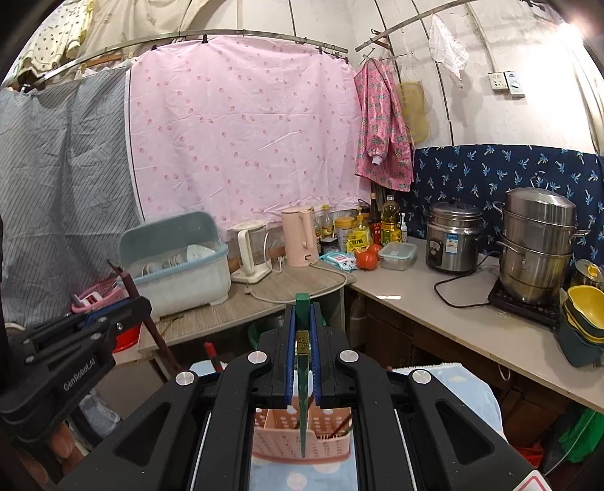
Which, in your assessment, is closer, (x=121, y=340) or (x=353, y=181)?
(x=121, y=340)

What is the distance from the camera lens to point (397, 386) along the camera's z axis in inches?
2.62

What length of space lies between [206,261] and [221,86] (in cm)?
73.9

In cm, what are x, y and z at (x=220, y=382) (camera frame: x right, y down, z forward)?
(-2.7, 4.2, 6.5)

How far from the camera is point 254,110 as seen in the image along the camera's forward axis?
34.41 inches

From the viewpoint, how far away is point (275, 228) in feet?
3.551

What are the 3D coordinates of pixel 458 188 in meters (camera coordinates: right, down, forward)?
(0.732, -0.311, 0.904)

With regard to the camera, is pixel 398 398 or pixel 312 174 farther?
pixel 312 174

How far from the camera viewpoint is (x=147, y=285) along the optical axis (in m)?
0.602

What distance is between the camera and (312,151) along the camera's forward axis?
108.5cm

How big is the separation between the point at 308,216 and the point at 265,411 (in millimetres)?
725

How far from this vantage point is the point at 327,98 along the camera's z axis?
3.449 ft

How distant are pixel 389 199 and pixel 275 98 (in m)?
0.724

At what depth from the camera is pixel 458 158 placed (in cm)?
84.1

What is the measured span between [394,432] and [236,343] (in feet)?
3.656

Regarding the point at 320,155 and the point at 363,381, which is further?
the point at 320,155

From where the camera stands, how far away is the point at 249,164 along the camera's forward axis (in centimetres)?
93.5
